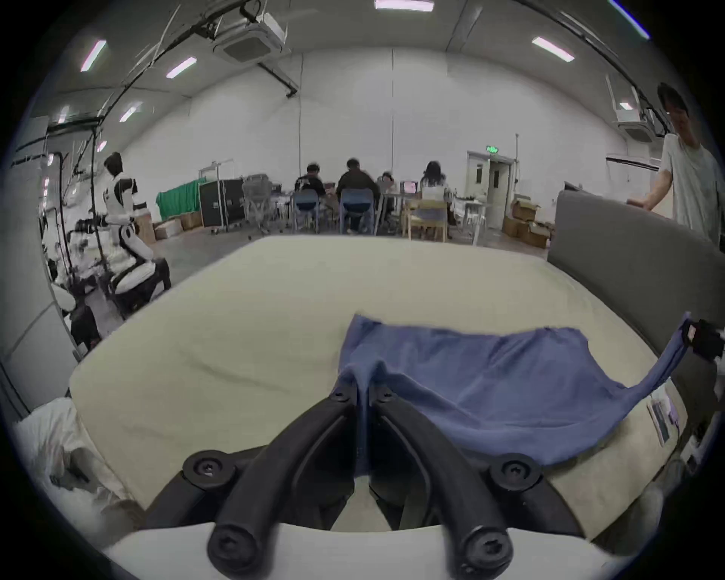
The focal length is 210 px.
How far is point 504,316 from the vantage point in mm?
540

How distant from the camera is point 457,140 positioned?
4.503 metres

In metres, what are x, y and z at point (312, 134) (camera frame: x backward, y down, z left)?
(-4.839, -4.336, 1.405)

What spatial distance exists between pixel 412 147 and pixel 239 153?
5230mm

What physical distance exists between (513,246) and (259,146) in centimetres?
734.0

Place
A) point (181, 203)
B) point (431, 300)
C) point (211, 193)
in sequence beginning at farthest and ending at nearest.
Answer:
point (181, 203), point (211, 193), point (431, 300)

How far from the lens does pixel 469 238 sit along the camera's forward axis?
3.912 meters

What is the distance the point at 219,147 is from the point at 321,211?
215.56 inches

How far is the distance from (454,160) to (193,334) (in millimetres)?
6380

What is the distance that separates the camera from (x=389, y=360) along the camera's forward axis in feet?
1.306

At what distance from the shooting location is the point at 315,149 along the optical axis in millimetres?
5038

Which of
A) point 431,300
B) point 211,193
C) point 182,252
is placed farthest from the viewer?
point 211,193

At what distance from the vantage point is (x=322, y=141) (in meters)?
4.916

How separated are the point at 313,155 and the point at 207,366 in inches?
246.49

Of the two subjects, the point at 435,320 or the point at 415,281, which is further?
the point at 415,281

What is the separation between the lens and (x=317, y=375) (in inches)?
14.38

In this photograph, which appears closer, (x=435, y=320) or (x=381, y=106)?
(x=435, y=320)

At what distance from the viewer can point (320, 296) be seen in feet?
2.075

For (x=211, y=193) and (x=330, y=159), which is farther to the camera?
(x=330, y=159)

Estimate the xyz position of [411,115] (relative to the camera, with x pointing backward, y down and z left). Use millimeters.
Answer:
(-4353, -4662, -1289)

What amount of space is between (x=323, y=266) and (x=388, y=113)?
5.877 meters

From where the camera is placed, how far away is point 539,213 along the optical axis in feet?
16.215

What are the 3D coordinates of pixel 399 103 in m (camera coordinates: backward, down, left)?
(-4.225, -4.988, -0.982)
